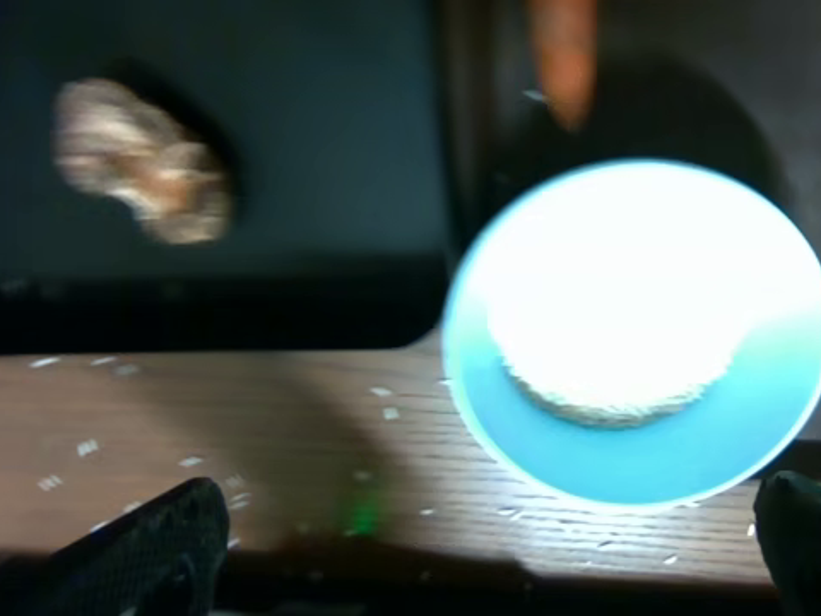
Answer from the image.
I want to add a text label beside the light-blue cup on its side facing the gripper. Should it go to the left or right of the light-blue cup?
left
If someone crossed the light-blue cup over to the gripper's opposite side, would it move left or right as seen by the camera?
left
